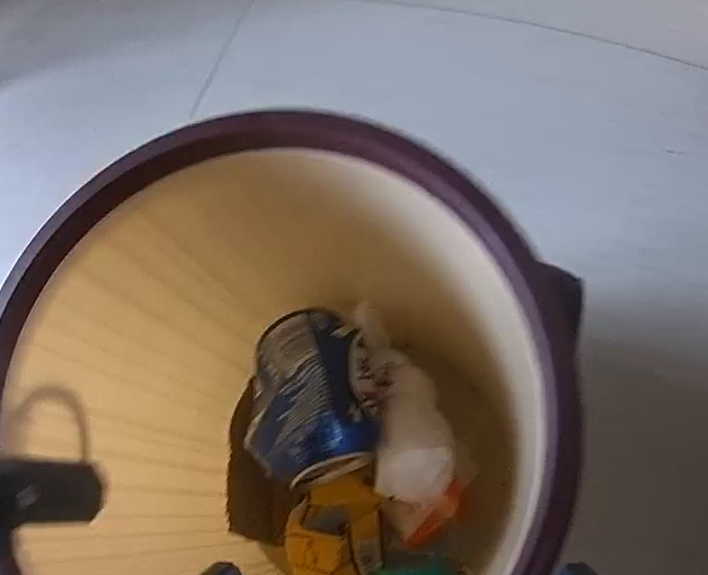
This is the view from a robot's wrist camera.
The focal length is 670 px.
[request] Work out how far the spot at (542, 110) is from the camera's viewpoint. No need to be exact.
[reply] Its depth is about 79 centimeters.
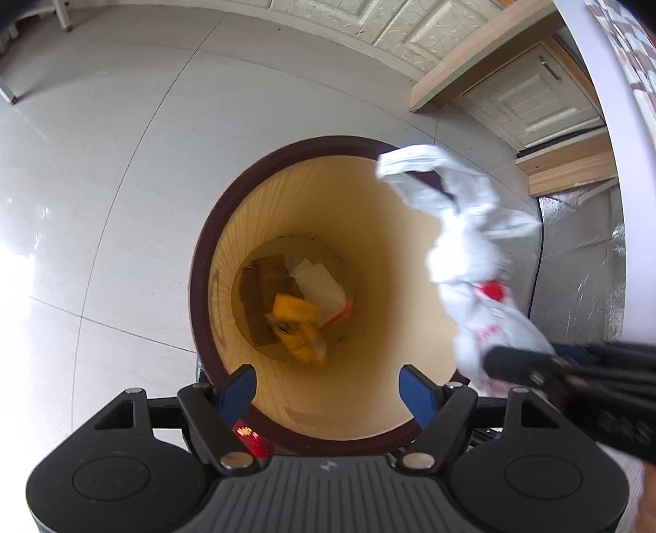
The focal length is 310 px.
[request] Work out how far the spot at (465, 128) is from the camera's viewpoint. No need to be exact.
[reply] Its depth is about 94 centimeters.
